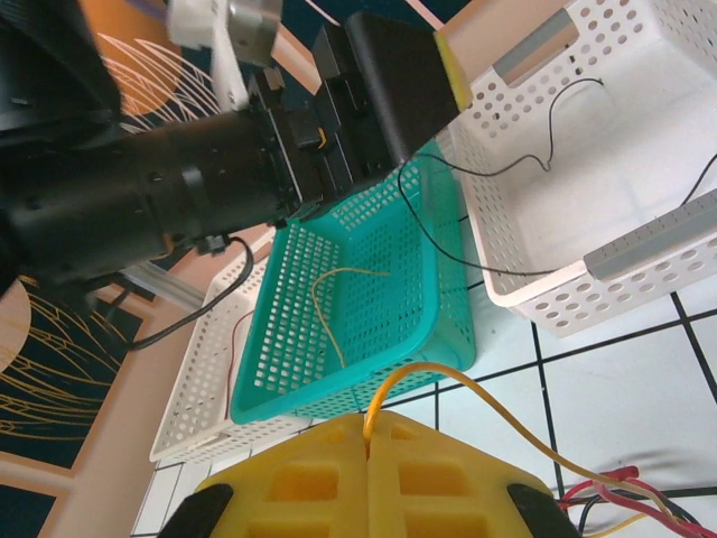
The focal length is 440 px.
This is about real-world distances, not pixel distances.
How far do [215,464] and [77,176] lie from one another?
553mm

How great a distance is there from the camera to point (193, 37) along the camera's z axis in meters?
0.220

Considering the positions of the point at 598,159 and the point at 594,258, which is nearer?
the point at 594,258

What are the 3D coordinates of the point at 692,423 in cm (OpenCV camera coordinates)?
(19.4, 8.7, 25.4)

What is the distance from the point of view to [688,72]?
378 mm

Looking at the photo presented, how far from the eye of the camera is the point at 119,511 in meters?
0.767

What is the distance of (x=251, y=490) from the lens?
6.3 cm

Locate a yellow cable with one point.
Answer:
[510,418]

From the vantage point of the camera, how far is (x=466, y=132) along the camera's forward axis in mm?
488

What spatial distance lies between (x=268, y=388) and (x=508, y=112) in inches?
15.74

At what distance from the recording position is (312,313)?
1.847ft

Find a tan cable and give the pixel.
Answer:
(319,312)

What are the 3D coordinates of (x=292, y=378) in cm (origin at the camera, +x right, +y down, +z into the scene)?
(-7.4, 11.9, 50.4)

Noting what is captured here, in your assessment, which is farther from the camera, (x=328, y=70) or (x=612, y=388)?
(x=612, y=388)

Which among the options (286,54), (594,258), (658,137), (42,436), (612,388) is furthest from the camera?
(42,436)

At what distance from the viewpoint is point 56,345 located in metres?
0.807

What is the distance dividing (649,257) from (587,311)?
0.220ft

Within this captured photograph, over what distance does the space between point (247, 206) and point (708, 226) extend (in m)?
0.238

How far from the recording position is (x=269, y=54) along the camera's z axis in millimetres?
221
